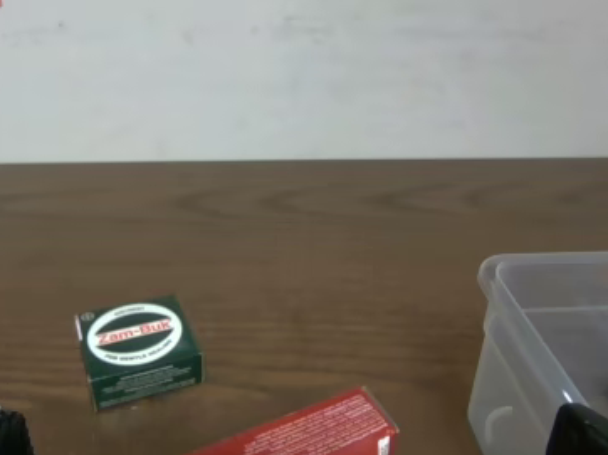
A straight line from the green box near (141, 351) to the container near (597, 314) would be 250 millimeters long.
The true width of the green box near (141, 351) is 61 millimeters.
